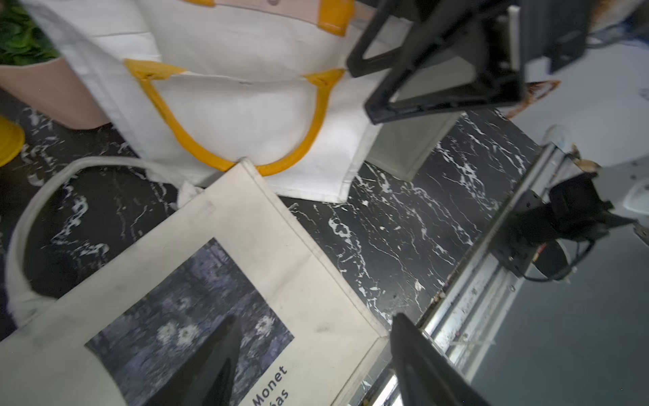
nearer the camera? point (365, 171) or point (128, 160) Point (128, 160)
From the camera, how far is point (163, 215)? 33.7 cm
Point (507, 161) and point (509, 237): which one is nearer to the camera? Point (509, 237)
